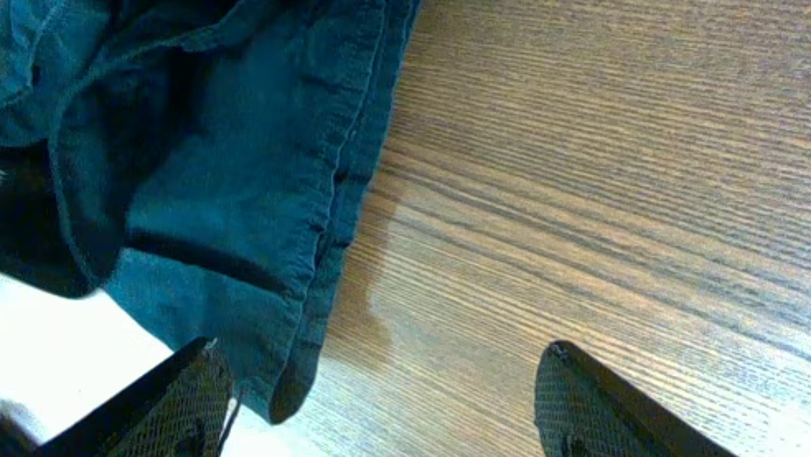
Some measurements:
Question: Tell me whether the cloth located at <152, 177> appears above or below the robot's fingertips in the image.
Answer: above

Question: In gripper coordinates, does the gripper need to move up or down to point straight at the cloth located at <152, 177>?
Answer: down

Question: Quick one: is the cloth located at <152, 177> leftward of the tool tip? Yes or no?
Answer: yes

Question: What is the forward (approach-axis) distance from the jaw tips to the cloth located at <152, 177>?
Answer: about 183 millimetres

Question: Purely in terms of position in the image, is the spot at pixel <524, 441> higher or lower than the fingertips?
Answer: lower

